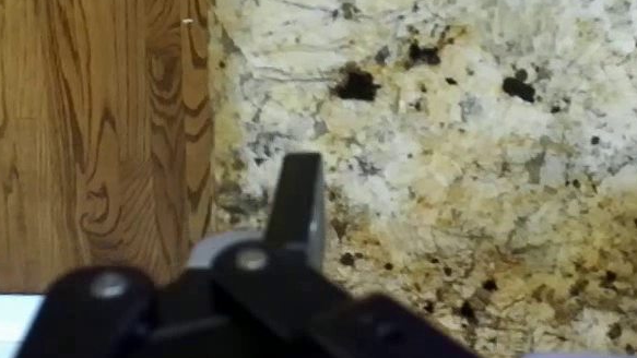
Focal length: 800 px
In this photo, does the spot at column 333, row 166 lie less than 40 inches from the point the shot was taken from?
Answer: yes
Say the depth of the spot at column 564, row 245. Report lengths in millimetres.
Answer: about 398 millimetres
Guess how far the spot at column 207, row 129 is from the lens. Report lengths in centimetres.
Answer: about 138.2 centimetres
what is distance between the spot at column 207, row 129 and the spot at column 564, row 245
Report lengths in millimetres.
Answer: about 1038 millimetres
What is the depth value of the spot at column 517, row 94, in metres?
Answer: about 0.379 metres
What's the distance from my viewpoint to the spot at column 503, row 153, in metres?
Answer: about 0.389 metres
